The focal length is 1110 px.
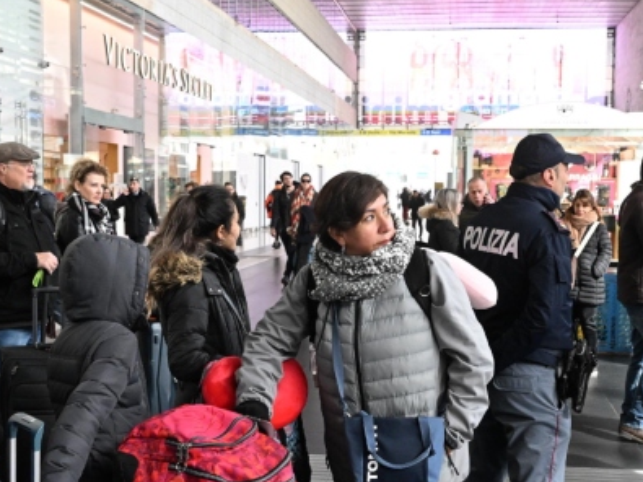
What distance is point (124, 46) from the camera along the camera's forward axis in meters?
21.0

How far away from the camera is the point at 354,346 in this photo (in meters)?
2.80

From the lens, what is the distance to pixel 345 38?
6090 centimetres

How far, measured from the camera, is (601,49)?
5710 cm

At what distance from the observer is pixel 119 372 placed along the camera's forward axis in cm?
293

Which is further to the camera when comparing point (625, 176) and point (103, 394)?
point (625, 176)

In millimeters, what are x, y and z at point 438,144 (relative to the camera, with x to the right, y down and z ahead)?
(3018, -2490, 28631)

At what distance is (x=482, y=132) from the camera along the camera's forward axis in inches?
631

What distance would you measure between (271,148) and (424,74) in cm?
2940

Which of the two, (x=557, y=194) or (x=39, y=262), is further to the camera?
(x=39, y=262)

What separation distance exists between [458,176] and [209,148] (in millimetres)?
12574

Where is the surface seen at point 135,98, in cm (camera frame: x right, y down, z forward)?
(-366, -280, 2193)

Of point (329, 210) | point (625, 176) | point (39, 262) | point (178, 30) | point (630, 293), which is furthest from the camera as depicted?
point (178, 30)

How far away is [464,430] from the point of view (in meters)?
2.83

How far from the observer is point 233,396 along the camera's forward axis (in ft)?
9.63

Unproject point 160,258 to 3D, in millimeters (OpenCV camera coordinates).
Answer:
(-531, 57, 3656)

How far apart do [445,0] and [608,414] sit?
139 ft

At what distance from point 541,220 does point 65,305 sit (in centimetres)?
156

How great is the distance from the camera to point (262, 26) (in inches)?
1371

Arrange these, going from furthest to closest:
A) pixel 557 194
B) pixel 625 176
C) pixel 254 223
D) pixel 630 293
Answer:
pixel 254 223
pixel 625 176
pixel 630 293
pixel 557 194

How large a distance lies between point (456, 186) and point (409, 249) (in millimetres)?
14542

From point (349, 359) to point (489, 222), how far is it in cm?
114
